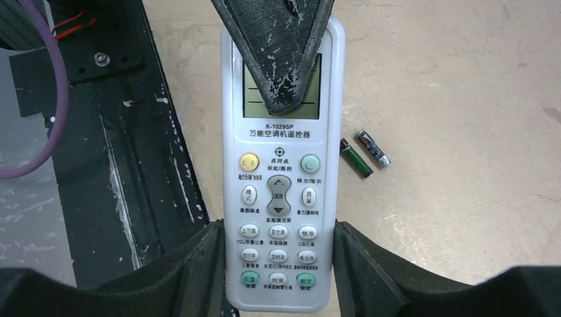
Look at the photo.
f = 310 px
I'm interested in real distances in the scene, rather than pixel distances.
line length the spot at pixel column 122, row 259 to the spot at pixel column 408, row 7	38.7 cm
line length the spot at pixel column 27, row 181 to the spot at pixel column 132, row 165	8.7 cm
line length the spot at pixel column 462, row 118 to the spot at pixel column 371, row 161	11.0 cm
measured depth of the spot at pixel column 132, row 165	28.2 cm
estimated depth of the spot at pixel column 388, row 132	30.9 cm
